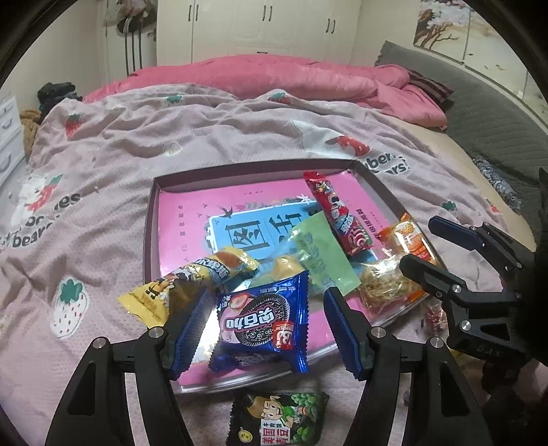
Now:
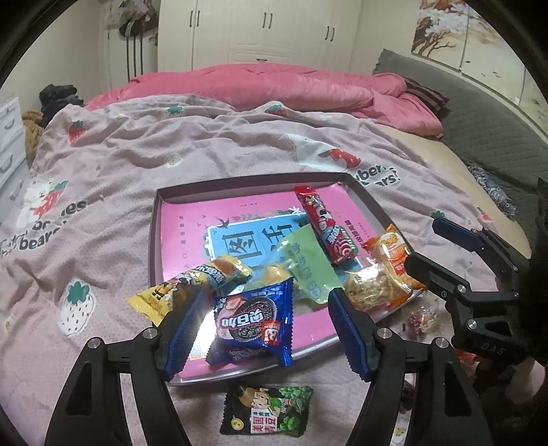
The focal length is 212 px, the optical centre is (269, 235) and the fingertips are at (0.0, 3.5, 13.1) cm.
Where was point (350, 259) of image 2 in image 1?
[365, 250]
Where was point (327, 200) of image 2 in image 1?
[338, 187]
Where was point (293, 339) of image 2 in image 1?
[308, 342]
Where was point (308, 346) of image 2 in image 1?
[322, 347]
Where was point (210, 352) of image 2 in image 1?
[213, 356]
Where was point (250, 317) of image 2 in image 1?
[259, 318]
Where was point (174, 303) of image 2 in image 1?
[171, 302]
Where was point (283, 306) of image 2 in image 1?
[297, 303]
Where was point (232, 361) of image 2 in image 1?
[238, 367]
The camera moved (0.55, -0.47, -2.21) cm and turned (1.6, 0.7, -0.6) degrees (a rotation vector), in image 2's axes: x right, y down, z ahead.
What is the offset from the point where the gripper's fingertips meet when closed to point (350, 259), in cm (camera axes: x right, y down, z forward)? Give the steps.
Match in image 1: (365, 250)
Lens distortion: too large to triangulate
Depth ≈ 24.9 cm
Right of the camera ≈ 10.1 cm
Down from the camera ≈ 3.0 cm
From the fingertips = (right, down, depth) - fingertips = (10.1, 3.0, 24.9) - (0.0, 3.5, 13.1) = (10.1, -0.5, 11.8) cm
Would the fingertips close on that exact spot? no
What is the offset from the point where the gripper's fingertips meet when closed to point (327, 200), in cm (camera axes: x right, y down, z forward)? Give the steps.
Match in image 1: (338, 187)
Lens distortion: small
With the camera's turn undone = (338, 187) rotated by (-1.6, -0.7, 0.6) degrees = (335, 194)
Disparity in x = 335 - 327 = 8 px, too small to triangulate
Depth ≈ 31.7 cm
Right of the camera ≈ 9.0 cm
Down from the camera ≈ -5.4 cm
From the fingertips = (right, down, depth) - fingertips = (9.0, -5.4, 31.7) - (0.0, 3.5, 13.1) = (9.0, -8.9, 18.6) cm
Would the fingertips close on that exact spot? no
